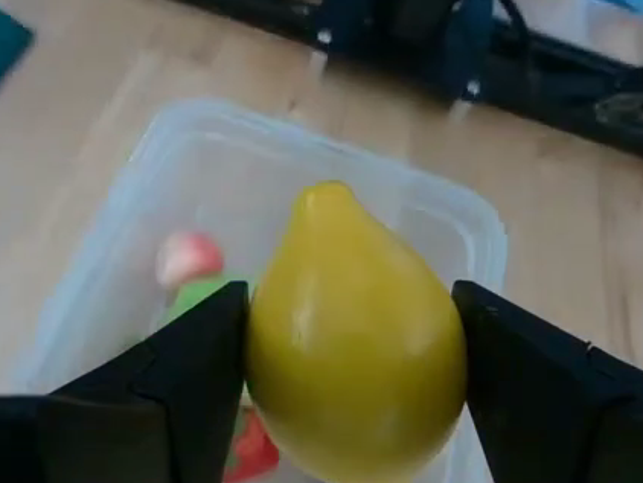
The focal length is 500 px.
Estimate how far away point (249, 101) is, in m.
0.319
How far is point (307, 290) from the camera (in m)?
0.088
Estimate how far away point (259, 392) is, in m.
0.090
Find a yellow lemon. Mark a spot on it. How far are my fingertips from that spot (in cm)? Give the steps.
Where the fingertips would meet: at (353, 307), depth ≈ 11.0 cm
Yellow lemon: at (348, 354), depth ≈ 8.3 cm
Ahead = object depth − fingertip depth = 8.3 − 11.0 = -2.7 cm
Right of the fingertips ≈ -0.3 cm
Down from the fingertips ≈ 0.3 cm
Straight-line distance = √(ahead² + right² + down²) = √((-2.7)² + (-0.3)² + 0.3²) = 2.7 cm
